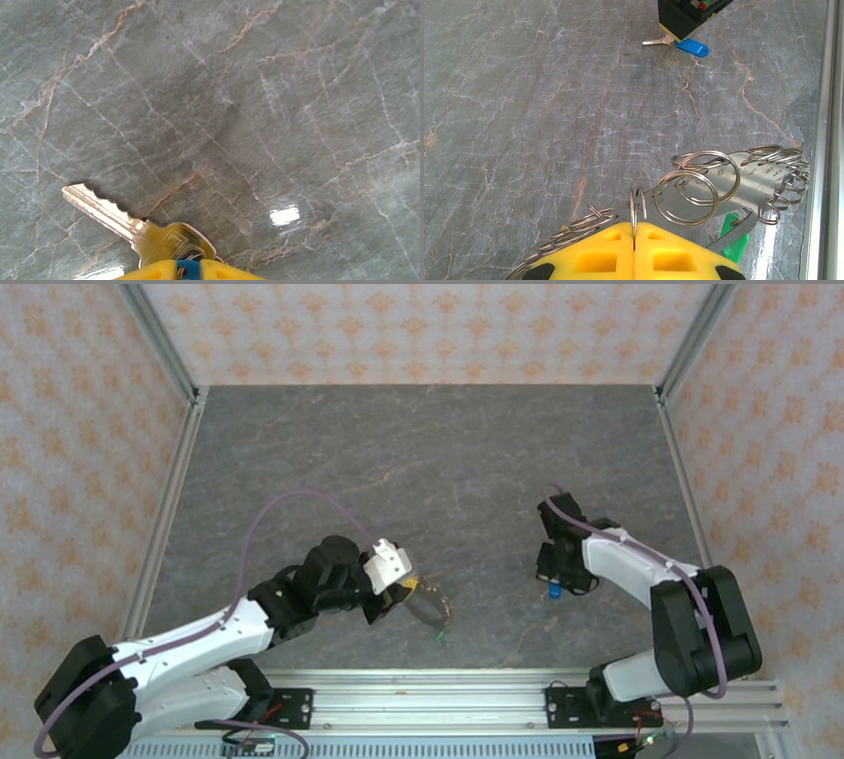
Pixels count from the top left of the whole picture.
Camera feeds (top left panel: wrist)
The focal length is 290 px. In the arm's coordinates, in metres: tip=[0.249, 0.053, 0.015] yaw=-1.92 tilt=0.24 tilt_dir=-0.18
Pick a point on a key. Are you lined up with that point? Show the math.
Key: at (109, 210)
Where the gripper would land: (190, 272)
Offset right in the picture ≈ -0.026 m
Offset up in the picture ≈ 0.020 m
Picture right, in the arm's axes = (cos(yaw), sin(yaw)) = (cos(-1.92), sin(-1.92)) = (-0.342, -0.940)
Picture up, in the arm's axes = (-sin(yaw), cos(yaw)) = (0.940, -0.342)
Move = offset right × picture right + offset up × picture up = -0.026 × (-0.342, -0.940) + 0.020 × (0.940, -0.342) = (0.028, 0.018) m
Target = tip + move = (0.249, 0.053) + (0.028, 0.018) = (0.277, 0.071) m
Length of the move = √(0.028² + 0.018²) = 0.033 m
Lined up (within 0.02 m)? 0.033 ≥ 0.02, so no
